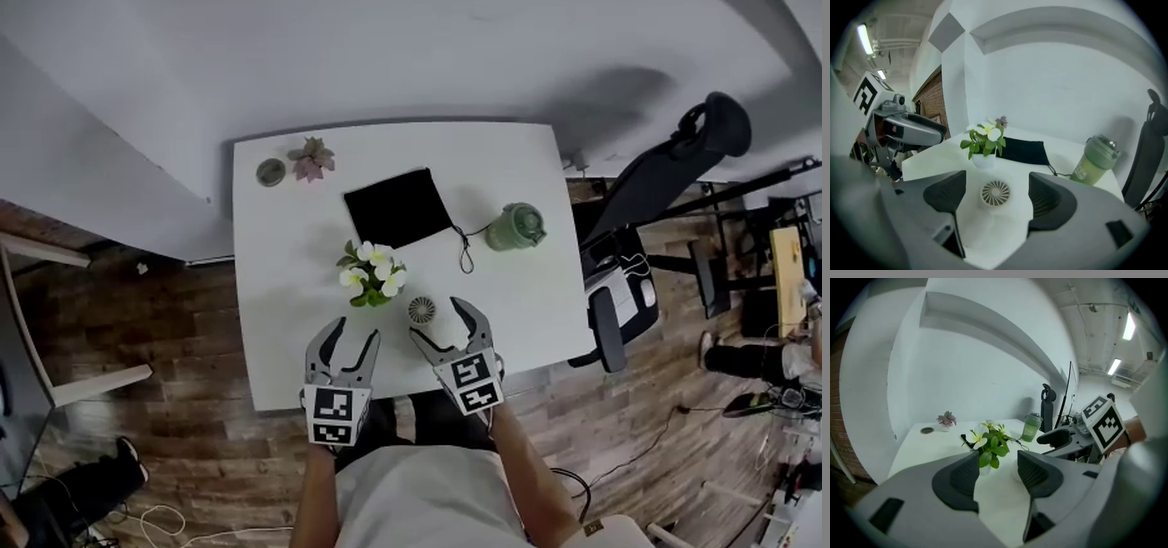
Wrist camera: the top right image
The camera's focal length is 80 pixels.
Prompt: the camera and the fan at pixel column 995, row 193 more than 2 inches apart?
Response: yes

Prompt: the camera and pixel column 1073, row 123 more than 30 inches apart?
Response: no

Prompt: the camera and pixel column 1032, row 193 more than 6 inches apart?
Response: no

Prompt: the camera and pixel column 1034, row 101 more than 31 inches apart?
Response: no

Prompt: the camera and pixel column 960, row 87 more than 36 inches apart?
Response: no

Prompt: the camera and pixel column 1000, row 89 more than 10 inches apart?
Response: yes

